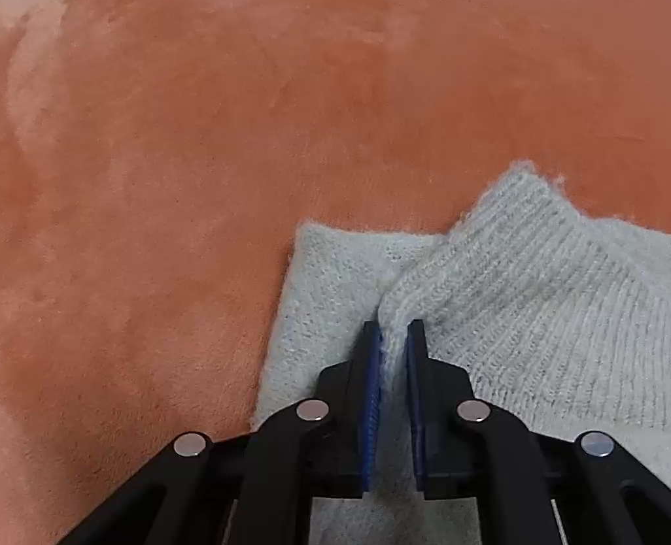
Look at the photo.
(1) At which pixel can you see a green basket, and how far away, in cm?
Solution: I can't see the green basket here.
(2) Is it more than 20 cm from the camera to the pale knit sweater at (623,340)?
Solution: no
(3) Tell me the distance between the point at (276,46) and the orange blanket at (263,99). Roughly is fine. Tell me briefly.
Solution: roughly 4 cm
